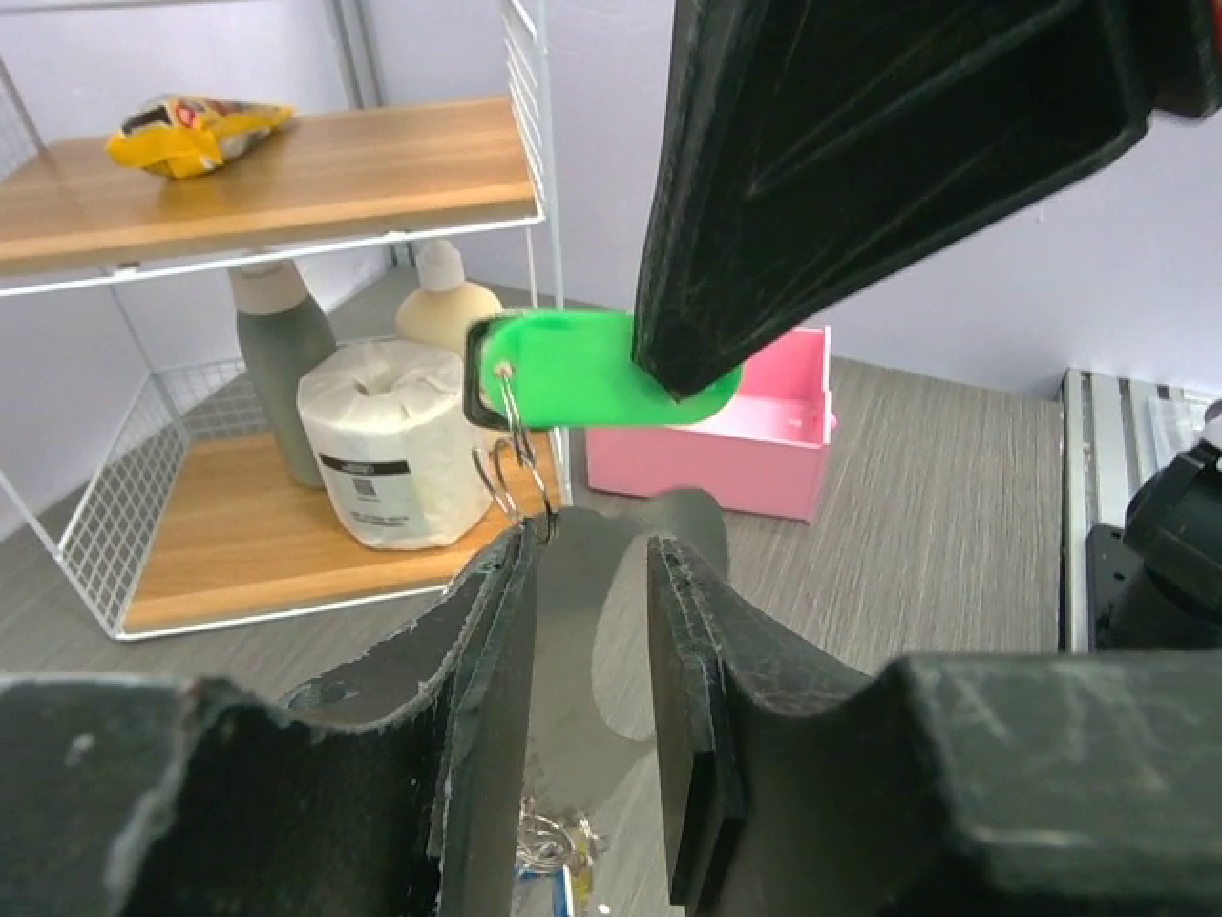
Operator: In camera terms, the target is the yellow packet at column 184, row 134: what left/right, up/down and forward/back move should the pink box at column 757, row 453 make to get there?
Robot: 315 millimeters to the left, then 161 millimeters up, then 127 millimeters back
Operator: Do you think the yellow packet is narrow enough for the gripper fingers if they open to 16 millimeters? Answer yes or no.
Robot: no
